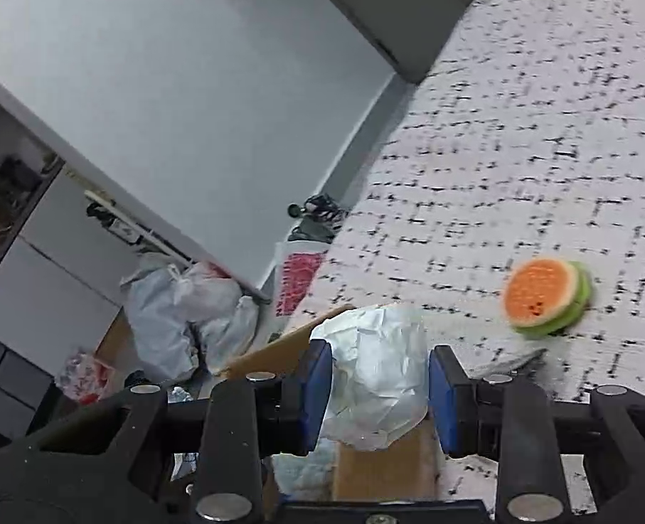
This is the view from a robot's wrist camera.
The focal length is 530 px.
[request] Check whether the surface at <288, 490> lies at a greater depth than the surface at <51, 173>. Yes or no?
[reply] no
[request] Straight-line distance, the surface at <80, 260> to the surface at <51, 173>? Give it in centimeters. Round it.
[reply] 43
[request] What is the range offset of the surface at <80, 260> behind the surface at <101, 57>? Give it in centimeters. Round it.
[reply] 108
[request] what depth is the surface at <377, 244> at
Give it in centimeters. Round it.
[reply] 53
